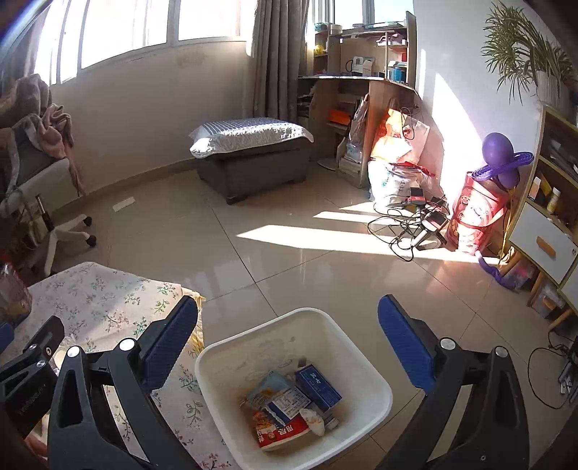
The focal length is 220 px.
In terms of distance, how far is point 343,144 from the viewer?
4.393ft

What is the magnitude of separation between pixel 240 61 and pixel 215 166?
1.05 m

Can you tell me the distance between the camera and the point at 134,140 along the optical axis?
1.26 m

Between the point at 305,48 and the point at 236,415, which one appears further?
the point at 305,48

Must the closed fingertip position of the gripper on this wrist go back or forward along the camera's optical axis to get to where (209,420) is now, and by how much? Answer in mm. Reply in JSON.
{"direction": "forward", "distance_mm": 66}

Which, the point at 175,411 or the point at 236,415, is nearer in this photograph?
the point at 175,411

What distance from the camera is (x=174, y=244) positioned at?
2.890 ft

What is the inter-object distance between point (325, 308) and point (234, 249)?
0.42m

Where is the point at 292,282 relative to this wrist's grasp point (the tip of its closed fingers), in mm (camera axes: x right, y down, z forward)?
(11, 115, 597)

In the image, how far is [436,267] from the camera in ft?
2.51

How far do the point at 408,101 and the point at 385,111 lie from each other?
192mm

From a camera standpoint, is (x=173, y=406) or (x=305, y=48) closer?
(x=173, y=406)

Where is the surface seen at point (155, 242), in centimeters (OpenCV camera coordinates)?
(-60.9, 2.7, 88.4)

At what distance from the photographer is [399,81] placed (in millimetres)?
1002

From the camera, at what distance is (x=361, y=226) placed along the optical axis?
99.1 centimetres

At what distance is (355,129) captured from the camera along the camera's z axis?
3.770 ft

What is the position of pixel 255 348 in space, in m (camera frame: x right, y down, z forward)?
(-0.055, 0.181, 0.326)

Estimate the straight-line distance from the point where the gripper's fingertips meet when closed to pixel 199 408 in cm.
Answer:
23.0

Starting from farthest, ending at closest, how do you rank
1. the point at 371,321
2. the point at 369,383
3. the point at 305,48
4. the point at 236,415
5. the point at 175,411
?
the point at 305,48, the point at 371,321, the point at 236,415, the point at 369,383, the point at 175,411

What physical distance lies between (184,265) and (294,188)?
2.586ft

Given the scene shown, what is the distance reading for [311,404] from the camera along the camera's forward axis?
14.19 inches

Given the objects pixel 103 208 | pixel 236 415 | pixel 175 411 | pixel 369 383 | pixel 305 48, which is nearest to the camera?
pixel 175 411

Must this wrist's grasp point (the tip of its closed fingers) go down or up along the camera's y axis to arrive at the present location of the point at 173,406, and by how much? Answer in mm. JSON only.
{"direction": "down", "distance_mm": 178}

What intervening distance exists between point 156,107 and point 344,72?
1.50 meters

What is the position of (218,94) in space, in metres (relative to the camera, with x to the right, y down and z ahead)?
(-0.548, -1.105, 1.417)

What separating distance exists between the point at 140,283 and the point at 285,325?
0.31m

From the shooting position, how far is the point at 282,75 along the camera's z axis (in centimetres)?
134.1
